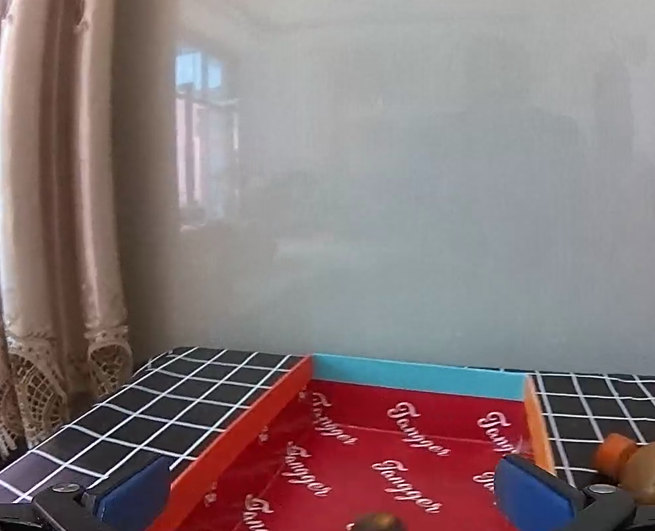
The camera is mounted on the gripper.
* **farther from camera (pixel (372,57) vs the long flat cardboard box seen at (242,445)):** pixel (372,57)
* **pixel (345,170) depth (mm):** 559
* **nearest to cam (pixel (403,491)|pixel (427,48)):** pixel (403,491)
